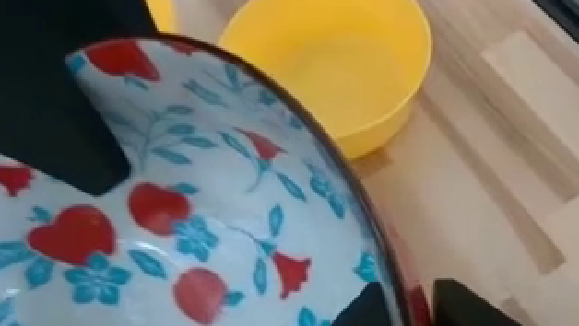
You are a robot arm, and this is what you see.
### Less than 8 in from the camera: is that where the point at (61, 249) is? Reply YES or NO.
YES.

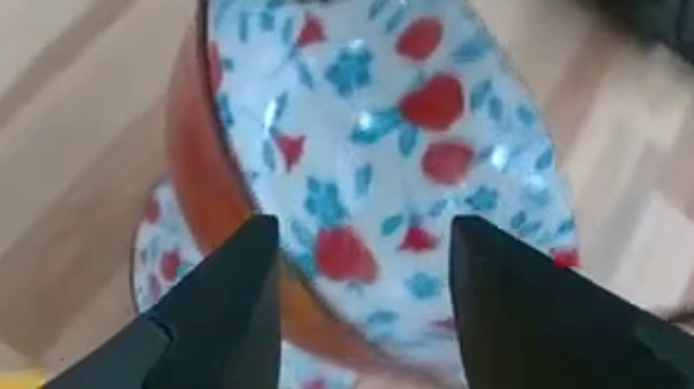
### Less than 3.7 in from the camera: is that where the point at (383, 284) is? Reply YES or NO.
NO.

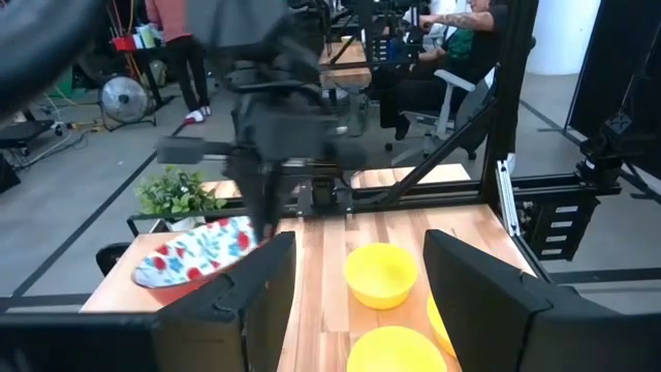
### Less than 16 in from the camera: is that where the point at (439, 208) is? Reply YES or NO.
NO.

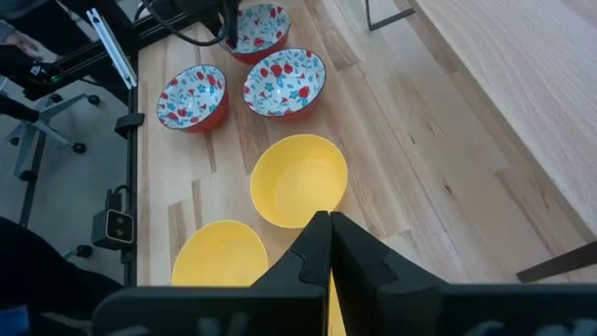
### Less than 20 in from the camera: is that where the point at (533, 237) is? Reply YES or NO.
YES.

